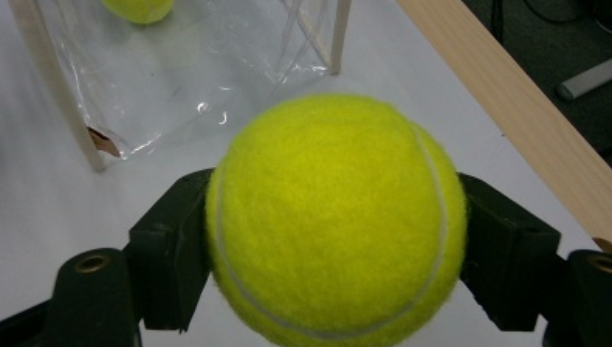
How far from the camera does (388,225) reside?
0.071 meters

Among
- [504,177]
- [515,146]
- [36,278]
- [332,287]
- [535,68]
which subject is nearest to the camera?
[332,287]

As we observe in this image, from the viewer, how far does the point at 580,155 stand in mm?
352

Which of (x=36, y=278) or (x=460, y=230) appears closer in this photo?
(x=460, y=230)

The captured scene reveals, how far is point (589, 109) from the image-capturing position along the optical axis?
118.4 cm

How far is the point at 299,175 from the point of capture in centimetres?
7.1

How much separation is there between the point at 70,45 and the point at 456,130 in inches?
14.94

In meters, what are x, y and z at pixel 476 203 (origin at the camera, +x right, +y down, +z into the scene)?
(0.041, 0.007, 0.083)

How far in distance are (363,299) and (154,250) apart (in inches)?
1.69

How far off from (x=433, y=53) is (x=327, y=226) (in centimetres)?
34.6

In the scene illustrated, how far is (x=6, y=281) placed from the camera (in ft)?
0.790

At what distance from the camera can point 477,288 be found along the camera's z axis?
83mm

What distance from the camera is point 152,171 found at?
0.281m

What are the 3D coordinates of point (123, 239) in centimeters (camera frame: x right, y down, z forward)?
(-14.4, 5.2, 26.0)

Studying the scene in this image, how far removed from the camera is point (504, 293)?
0.241 feet

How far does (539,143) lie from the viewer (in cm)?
35.2

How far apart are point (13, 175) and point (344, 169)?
0.316 m

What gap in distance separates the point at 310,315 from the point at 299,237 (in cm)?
1.6

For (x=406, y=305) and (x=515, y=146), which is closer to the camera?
(x=406, y=305)

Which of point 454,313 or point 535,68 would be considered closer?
point 454,313

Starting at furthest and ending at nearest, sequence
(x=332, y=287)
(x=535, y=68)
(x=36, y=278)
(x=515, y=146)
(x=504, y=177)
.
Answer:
(x=535, y=68) > (x=515, y=146) > (x=504, y=177) > (x=36, y=278) > (x=332, y=287)

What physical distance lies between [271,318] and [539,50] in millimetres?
1553

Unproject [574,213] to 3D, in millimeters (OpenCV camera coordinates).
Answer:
(255, 38, 325)
